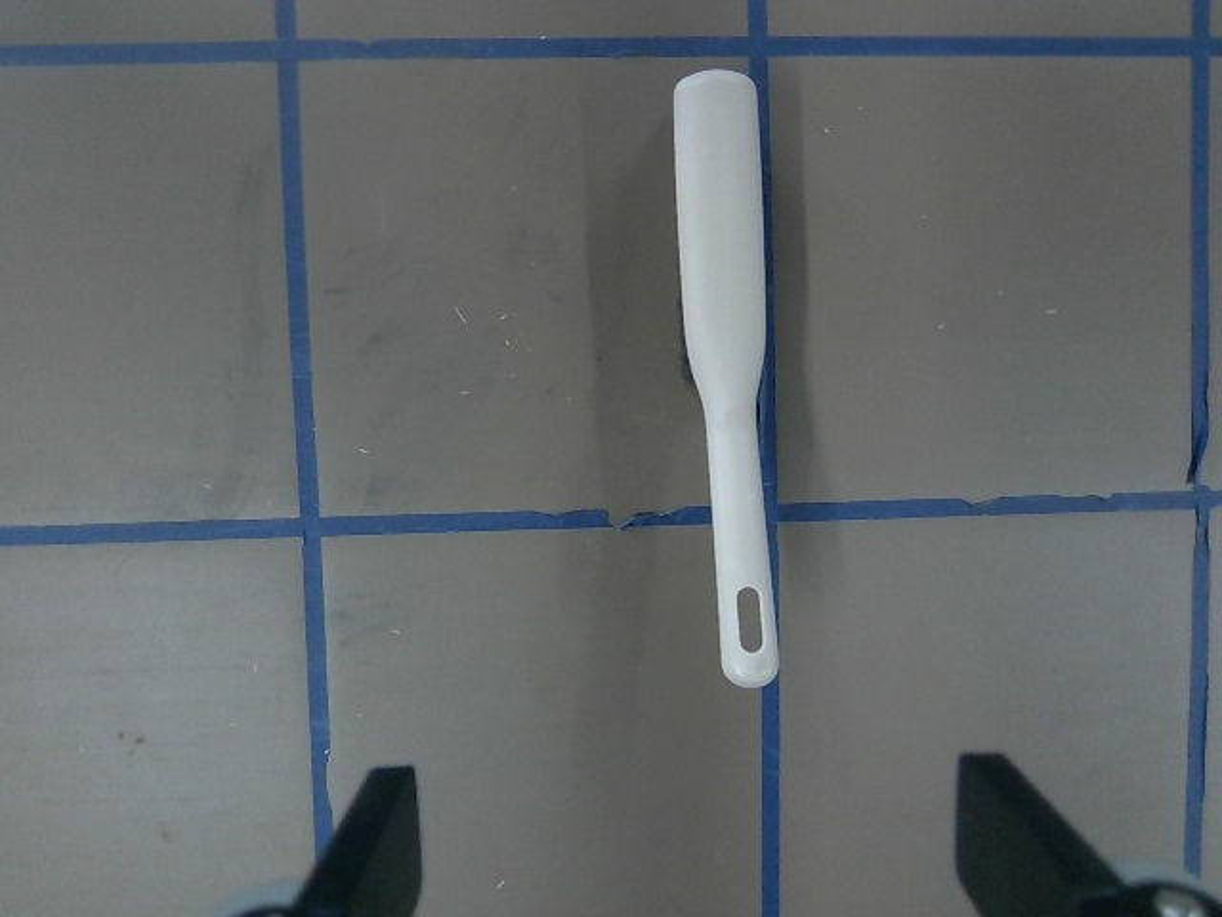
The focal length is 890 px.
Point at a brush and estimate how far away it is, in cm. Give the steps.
Position in the image: (728, 423)
Opposite edges: (714, 71), (739, 686)
Apparent size = sqrt((739 - 714)^2 + (686 - 71)^2) = 616 px
True size: about 27.0 cm
Depth = focal length * true size / apparent size = 890 * 27.0 / 616 = 39.0 cm
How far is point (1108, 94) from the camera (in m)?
0.456
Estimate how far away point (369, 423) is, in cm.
45.2
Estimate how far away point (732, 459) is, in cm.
40.0
